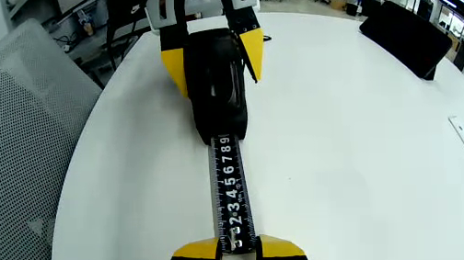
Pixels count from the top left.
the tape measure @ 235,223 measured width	2 cm
